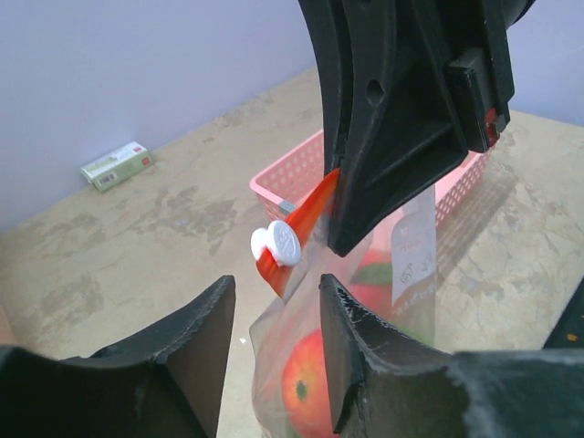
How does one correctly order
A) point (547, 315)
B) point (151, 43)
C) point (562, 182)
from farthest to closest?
point (151, 43) → point (562, 182) → point (547, 315)

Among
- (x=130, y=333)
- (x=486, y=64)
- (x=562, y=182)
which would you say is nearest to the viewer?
(x=486, y=64)

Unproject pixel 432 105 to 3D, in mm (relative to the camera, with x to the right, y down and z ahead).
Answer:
(57, -49, 148)

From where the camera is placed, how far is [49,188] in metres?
0.62

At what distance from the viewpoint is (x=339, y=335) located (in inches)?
3.41

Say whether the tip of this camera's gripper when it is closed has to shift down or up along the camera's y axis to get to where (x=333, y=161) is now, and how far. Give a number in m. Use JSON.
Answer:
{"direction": "up", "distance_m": 0.053}

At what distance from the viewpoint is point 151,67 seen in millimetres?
654

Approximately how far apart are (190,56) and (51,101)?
0.26 m

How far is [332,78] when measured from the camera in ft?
0.49

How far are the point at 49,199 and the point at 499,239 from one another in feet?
2.38

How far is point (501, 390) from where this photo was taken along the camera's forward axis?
3.1cm

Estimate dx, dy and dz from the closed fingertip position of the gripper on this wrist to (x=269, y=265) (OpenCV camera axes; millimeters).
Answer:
(-2, -9, -19)

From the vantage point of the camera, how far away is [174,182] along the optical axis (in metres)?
0.63

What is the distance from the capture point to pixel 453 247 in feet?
1.45

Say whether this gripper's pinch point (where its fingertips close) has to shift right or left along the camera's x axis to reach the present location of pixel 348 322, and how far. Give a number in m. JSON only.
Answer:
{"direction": "right", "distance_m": 0.021}

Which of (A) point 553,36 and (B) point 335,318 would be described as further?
(A) point 553,36

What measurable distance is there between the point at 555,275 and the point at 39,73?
30.14 inches

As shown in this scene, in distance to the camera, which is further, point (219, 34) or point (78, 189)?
point (219, 34)

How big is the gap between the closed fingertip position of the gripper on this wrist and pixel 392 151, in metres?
0.08

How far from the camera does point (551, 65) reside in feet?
1.97

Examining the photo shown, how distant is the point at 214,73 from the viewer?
2.451ft

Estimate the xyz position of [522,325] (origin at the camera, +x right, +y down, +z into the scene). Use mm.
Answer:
(232, 106, 360)

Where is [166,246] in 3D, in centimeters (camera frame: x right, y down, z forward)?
(-18.8, 3.6, 51.1)

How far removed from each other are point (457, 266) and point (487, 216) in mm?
100

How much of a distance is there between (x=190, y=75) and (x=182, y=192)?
27.2cm

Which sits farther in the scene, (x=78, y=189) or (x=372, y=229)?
(x=78, y=189)

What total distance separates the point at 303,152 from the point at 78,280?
361 mm
